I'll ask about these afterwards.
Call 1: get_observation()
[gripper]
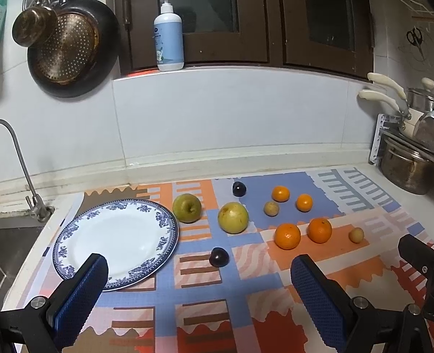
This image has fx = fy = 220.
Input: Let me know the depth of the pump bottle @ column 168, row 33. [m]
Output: In this image, the depth of the pump bottle @ column 168, row 33 is roughly 0.384 meters.
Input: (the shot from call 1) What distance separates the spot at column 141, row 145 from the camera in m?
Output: In camera coordinates, the spot at column 141, row 145 has a depth of 0.480 meters.
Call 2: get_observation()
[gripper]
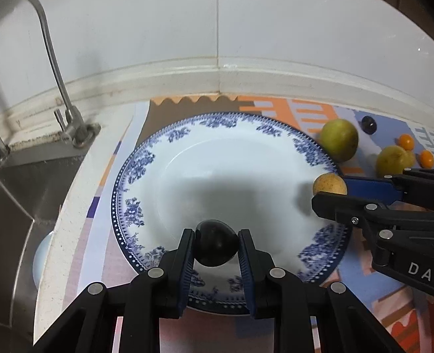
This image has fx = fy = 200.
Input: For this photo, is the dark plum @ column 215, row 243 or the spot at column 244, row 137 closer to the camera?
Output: Of the dark plum @ column 215, row 243 and the spot at column 244, row 137, nearest the camera position is the dark plum @ column 215, row 243.
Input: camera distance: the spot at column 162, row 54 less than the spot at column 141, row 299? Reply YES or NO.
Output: NO
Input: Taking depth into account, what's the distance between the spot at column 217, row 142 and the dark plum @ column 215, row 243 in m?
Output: As the crow flies, the spot at column 217, row 142 to the dark plum @ column 215, row 243 is 0.137 meters.
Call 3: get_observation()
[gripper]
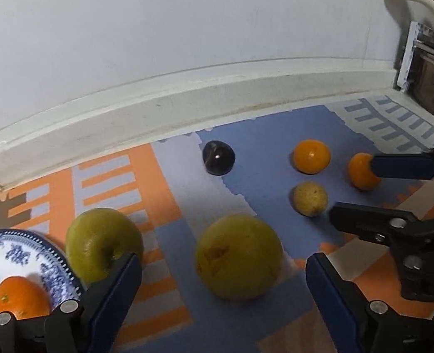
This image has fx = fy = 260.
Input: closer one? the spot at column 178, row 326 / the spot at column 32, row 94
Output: Comparing the spot at column 178, row 326 and the spot at column 32, row 94, the smaller distance from the camera belongs to the spot at column 178, row 326.
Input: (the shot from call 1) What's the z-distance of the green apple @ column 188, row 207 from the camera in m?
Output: In camera coordinates, the green apple @ column 188, row 207 has a depth of 0.356 meters.
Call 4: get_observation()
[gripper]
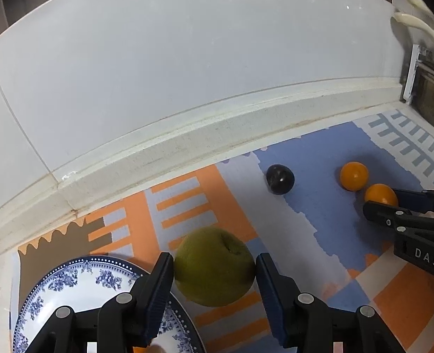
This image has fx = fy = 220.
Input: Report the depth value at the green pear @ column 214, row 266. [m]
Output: The green pear @ column 214, row 266 is at a depth of 0.099 meters.
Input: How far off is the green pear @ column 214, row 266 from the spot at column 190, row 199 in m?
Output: As the crow flies, the spot at column 190, row 199 to the green pear @ column 214, row 266 is 0.126 meters.
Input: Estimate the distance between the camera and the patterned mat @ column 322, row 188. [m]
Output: The patterned mat @ column 322, row 188 has a depth from the camera of 0.210 meters.
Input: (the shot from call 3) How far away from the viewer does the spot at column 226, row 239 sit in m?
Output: The camera is separated from the spot at column 226, row 239 by 0.120 meters.
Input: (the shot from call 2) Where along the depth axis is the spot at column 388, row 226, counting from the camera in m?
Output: The spot at column 388, row 226 sits 0.070 meters from the camera.
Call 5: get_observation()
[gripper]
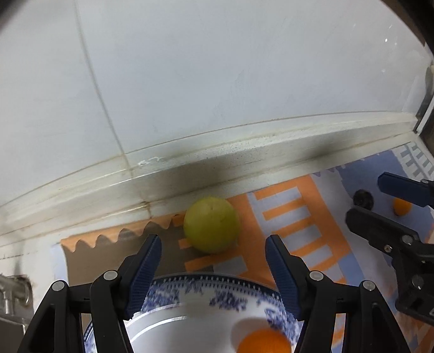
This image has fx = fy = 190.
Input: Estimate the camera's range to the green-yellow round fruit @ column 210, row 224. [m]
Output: The green-yellow round fruit @ column 210, row 224 appears at a camera distance of 0.150 meters.
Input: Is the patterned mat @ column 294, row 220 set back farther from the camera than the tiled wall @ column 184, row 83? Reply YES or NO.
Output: YES
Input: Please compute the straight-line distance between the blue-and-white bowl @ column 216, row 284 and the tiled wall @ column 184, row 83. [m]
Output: Measured point to point, the blue-and-white bowl @ column 216, row 284 and the tiled wall @ column 184, row 83 are 0.159 meters apart.
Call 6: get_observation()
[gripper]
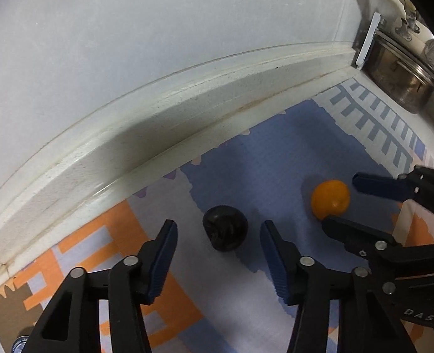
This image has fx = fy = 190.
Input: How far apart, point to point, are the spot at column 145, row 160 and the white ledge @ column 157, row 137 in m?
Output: The estimated distance from the white ledge @ column 157, row 137 to the spot at column 145, row 160 is 0.024 meters.
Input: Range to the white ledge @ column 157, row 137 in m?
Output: Seen from the camera, the white ledge @ column 157, row 137 lies at a depth of 0.156 meters.
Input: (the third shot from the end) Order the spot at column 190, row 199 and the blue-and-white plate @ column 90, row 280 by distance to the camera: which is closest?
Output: Of the spot at column 190, row 199 and the blue-and-white plate @ column 90, row 280, the camera is closer to the blue-and-white plate @ column 90, row 280.
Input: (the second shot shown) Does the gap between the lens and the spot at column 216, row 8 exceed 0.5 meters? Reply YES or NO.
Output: NO
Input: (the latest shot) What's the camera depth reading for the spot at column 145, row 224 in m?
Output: The image puts the spot at column 145, row 224 at a depth of 0.133 meters.
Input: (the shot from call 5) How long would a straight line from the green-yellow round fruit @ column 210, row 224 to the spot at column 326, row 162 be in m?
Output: As the crow flies, the green-yellow round fruit @ column 210, row 224 to the spot at column 326, row 162 is 0.190 meters.
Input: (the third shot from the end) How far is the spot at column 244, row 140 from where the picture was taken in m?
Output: The spot at column 244, row 140 appears at a camera distance of 0.279 meters.
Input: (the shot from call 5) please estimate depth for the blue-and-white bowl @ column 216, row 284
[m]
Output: The blue-and-white bowl @ column 216, row 284 sits 0.137 meters from the camera.
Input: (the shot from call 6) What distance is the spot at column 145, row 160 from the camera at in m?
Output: The spot at column 145, row 160 is at a depth of 0.163 meters.
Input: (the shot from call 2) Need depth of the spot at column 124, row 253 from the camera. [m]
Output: The image puts the spot at column 124, row 253 at a depth of 0.126 meters.
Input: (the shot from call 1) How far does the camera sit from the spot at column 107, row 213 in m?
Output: The distance from the camera to the spot at column 107, row 213 is 0.386 meters.
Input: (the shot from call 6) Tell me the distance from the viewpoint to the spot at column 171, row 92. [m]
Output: From where the picture was taken, the spot at column 171, row 92 is about 0.144 meters away.
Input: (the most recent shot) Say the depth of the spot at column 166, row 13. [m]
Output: The distance between the lens and the spot at column 166, row 13 is 0.093 meters.
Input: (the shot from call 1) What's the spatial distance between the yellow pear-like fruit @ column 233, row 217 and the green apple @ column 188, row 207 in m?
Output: Taking depth into account, the yellow pear-like fruit @ column 233, row 217 and the green apple @ column 188, row 207 are 0.077 meters apart.
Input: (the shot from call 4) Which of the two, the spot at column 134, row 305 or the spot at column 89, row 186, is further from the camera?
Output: As for the spot at column 134, row 305 and the spot at column 89, row 186, the farther away is the spot at column 89, row 186.
